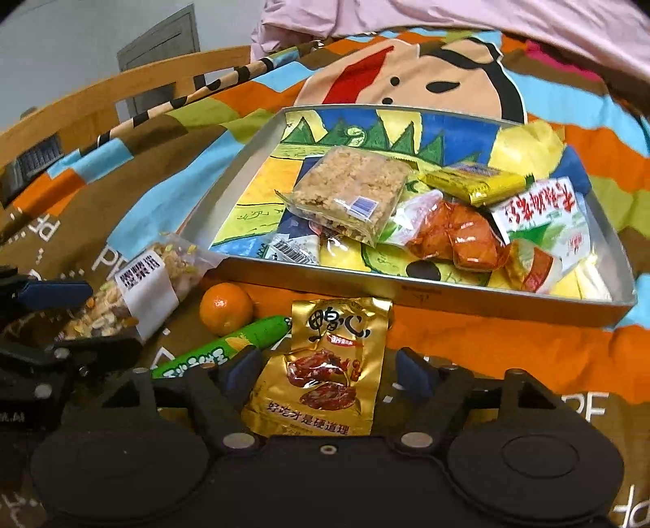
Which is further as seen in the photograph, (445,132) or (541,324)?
(445,132)

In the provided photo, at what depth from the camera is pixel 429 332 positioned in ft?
0.573

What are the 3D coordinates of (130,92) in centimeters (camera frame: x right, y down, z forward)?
(-36.4, -34.4, 38.7)

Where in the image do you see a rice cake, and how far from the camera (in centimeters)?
(349, 188), 22.3 centimeters

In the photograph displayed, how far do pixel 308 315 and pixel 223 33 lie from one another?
54.07 inches

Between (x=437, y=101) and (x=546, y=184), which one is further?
(x=437, y=101)

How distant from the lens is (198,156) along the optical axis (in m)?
0.290

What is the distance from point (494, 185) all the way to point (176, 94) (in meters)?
0.610

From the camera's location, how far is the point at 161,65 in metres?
0.411

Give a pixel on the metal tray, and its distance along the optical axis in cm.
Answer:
[406,291], 17.7 cm

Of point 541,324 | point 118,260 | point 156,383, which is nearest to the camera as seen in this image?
point 156,383

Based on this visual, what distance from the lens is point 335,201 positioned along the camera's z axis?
0.212m

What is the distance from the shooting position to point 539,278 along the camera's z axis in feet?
0.510

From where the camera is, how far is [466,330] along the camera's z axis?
0.171 meters

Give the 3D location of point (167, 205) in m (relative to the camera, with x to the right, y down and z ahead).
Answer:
(-0.147, -0.068, 0.244)

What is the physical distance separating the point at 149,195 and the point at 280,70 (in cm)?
33.5

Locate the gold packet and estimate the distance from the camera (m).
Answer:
(325, 370), 0.137 m

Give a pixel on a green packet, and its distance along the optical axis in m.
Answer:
[221, 347], 0.160 m

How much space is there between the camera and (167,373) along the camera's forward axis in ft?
0.466

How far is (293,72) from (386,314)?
43.6 cm

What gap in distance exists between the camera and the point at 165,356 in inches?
6.29
